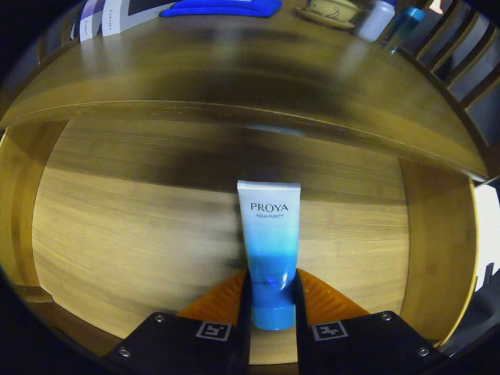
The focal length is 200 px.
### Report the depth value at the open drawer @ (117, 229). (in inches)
About 6.0 in

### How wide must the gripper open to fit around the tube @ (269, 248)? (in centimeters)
About 3.3 cm

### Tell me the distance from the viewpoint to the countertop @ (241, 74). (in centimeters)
About 9.2 cm

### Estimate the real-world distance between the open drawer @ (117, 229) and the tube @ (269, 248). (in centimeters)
About 15.5 cm

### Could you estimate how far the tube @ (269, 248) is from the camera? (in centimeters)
About 11.9 cm

